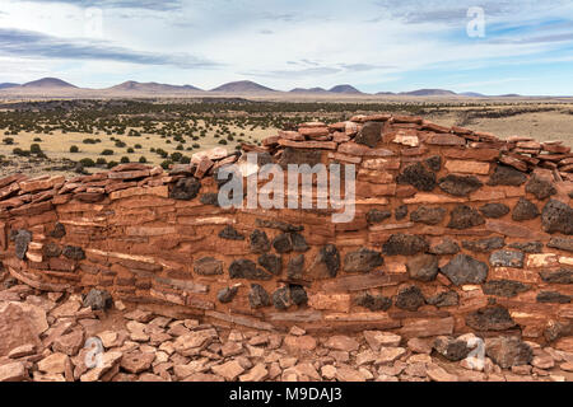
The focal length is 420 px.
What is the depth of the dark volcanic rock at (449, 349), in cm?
448.4
